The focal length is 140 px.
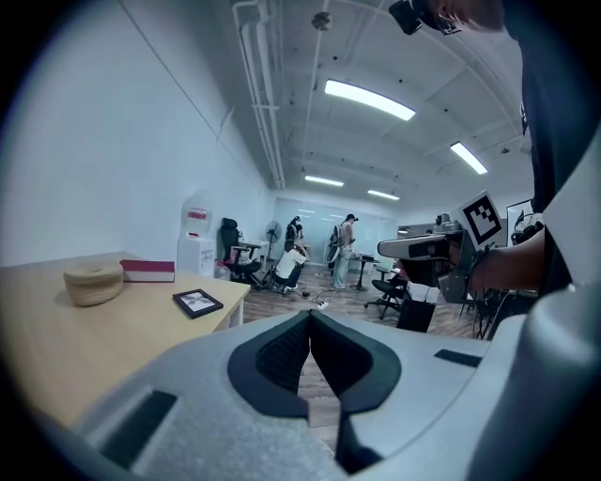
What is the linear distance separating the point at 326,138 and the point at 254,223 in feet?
10.592

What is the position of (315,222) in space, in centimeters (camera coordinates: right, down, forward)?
(40.4, -74.2, 538.0)

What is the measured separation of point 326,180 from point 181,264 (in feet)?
14.699

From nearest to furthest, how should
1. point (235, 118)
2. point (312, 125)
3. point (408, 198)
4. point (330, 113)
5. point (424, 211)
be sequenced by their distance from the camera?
point (235, 118)
point (330, 113)
point (312, 125)
point (424, 211)
point (408, 198)

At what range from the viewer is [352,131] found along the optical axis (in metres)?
3.022

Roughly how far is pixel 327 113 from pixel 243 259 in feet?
11.764

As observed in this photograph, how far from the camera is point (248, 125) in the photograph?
221.4 centimetres

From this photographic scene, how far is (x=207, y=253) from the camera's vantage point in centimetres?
136.4

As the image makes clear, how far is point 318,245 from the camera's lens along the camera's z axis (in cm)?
539.1

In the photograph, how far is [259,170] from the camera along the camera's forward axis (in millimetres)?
3633

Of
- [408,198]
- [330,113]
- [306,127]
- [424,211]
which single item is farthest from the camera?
[408,198]

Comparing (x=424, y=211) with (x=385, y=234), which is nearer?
(x=424, y=211)

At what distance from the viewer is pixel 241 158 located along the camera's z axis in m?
2.371

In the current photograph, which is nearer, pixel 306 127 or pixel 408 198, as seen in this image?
pixel 306 127

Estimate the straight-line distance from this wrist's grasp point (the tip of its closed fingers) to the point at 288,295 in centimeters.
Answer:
249.9

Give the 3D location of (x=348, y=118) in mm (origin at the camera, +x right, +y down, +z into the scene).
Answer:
(1012, -2872, 2637)

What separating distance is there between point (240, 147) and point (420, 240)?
9.866 feet

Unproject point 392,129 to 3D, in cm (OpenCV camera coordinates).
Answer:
(210.3, -273.8, 260.1)

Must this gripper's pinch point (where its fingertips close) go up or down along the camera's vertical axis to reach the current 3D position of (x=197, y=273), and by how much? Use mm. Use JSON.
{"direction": "down", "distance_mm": 281}

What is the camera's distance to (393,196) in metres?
4.711

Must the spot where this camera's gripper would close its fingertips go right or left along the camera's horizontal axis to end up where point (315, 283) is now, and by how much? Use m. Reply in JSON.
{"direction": "right", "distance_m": 0.220}

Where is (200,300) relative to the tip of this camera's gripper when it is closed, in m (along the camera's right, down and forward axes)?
(-0.368, 0.148, 0.293)

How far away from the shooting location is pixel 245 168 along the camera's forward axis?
2.681m

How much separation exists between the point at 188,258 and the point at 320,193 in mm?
4964

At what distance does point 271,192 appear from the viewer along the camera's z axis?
5254mm

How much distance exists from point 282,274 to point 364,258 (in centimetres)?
198.2

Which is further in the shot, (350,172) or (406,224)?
(406,224)
